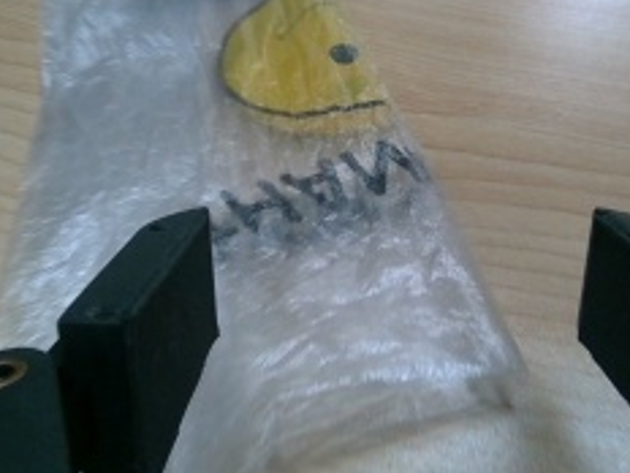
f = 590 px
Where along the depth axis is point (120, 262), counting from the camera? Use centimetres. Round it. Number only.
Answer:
8
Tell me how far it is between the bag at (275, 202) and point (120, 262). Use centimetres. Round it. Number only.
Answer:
6
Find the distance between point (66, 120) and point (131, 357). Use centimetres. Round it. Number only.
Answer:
12
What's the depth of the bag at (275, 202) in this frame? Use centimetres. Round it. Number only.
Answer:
14
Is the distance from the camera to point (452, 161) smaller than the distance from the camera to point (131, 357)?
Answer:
no
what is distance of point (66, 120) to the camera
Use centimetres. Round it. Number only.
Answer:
17
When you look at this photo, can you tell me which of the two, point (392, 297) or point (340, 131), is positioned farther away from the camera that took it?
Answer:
point (340, 131)
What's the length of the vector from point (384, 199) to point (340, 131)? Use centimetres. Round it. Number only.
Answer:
2
